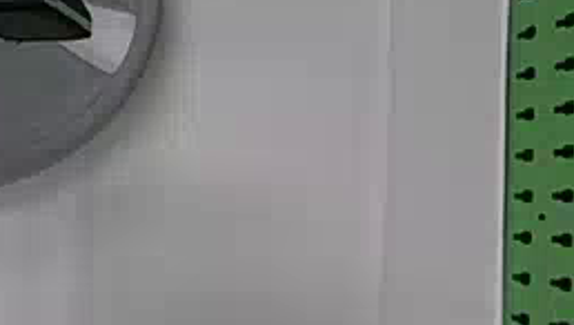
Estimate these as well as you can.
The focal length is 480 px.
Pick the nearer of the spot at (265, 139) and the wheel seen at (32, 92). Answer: The wheel seen at (32, 92)
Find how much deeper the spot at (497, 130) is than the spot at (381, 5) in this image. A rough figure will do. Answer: 8 cm
